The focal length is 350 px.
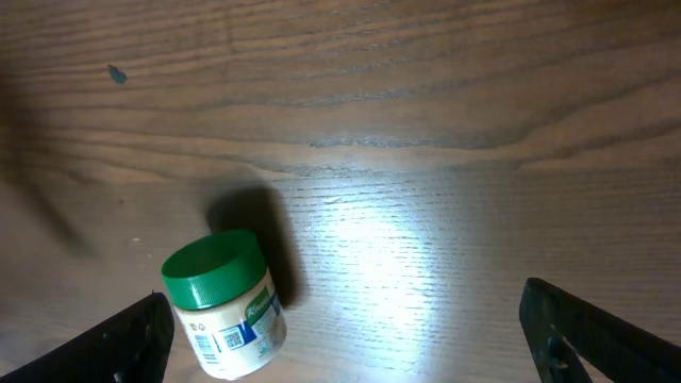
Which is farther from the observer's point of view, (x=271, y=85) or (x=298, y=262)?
(x=298, y=262)

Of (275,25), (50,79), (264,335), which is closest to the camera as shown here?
(275,25)

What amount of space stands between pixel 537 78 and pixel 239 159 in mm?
188

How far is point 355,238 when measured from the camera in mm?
241

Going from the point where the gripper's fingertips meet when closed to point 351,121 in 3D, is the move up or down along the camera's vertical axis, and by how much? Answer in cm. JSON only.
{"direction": "up", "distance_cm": 7.7}

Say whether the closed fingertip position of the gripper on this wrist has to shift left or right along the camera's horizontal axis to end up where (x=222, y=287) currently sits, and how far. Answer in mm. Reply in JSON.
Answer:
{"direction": "left", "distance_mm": 70}

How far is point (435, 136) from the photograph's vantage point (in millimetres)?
202

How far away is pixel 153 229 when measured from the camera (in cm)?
28.8

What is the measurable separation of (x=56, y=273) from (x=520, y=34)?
1.463 feet

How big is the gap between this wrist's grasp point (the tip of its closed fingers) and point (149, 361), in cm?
4.8

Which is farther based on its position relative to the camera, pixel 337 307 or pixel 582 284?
pixel 337 307

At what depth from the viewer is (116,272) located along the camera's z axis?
321 millimetres

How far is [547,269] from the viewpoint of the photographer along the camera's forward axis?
0.21 m

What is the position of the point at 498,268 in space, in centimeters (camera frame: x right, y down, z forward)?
(10.4, 5.1, 22.2)

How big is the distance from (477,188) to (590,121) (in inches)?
2.60

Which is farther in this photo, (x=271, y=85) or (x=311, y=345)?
(x=311, y=345)

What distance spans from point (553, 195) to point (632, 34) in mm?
86

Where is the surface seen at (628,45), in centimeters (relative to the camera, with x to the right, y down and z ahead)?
(14.0, -6.9, 16.4)

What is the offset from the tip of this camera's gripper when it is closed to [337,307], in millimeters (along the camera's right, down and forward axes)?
(1, 57, 173)

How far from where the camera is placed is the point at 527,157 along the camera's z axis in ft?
0.64

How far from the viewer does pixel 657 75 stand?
0.17 metres

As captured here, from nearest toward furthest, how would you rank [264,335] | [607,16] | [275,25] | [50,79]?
[607,16]
[275,25]
[264,335]
[50,79]

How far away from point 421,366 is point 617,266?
15.1 centimetres

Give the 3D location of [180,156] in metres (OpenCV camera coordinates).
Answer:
(-0.116, -0.024, 0.255)

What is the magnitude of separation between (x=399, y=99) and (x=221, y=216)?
0.519 ft

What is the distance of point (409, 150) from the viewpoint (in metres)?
0.21

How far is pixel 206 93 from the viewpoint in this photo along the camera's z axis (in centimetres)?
23.0
